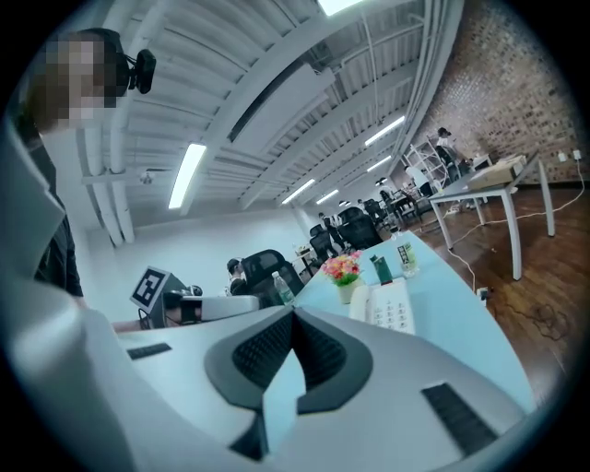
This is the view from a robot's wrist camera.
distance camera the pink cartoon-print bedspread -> I can't find the pink cartoon-print bedspread in this picture.
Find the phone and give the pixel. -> (388, 305)
